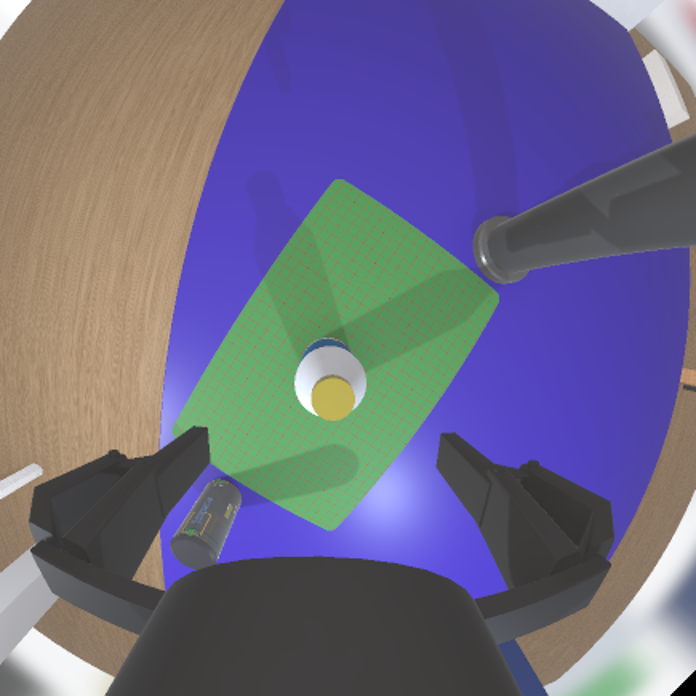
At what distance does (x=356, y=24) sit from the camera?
0.320m

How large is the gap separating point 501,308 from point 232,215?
0.369 meters

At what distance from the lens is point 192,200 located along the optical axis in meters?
1.096

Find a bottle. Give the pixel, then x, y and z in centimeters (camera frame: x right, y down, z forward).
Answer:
[330, 389], at (-1.2, 2.8, 21.0)

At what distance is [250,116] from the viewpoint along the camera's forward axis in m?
0.329

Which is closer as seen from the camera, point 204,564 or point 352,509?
point 204,564

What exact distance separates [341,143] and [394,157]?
0.072 m

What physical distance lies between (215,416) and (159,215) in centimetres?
115.9

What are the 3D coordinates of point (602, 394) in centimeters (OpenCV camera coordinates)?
(44.7, 8.9, 42.4)

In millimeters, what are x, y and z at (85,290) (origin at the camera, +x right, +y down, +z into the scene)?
(-1217, -249, 1084)

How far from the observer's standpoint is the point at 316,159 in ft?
1.134

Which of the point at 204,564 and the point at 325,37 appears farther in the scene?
the point at 325,37

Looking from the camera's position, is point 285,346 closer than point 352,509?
Yes

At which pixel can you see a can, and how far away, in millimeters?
[207, 525], 276 millimeters

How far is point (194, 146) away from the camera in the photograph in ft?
3.492

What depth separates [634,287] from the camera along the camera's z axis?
1.351 feet

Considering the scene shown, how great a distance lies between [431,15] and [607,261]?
545mm

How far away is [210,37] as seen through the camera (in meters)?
0.976

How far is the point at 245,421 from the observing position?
37.3 centimetres
